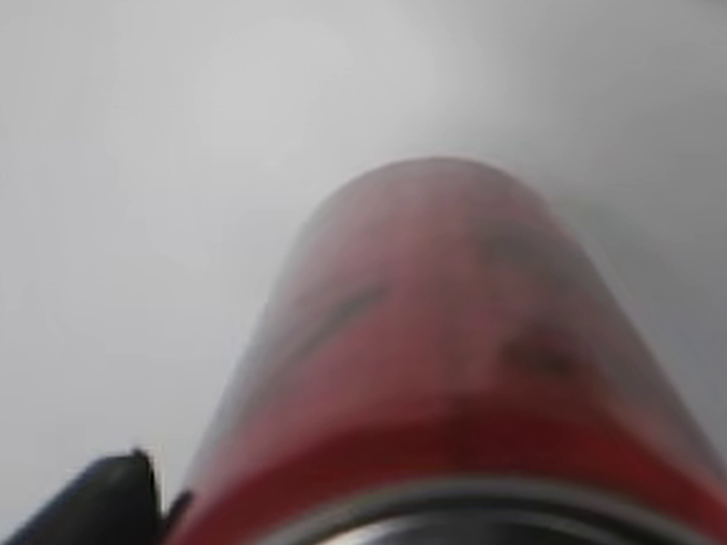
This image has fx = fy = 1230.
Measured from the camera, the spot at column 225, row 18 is 29.1 centimeters away.
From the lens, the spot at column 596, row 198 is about 28.8 centimeters away.
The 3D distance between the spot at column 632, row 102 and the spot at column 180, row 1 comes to 10.9 centimeters.
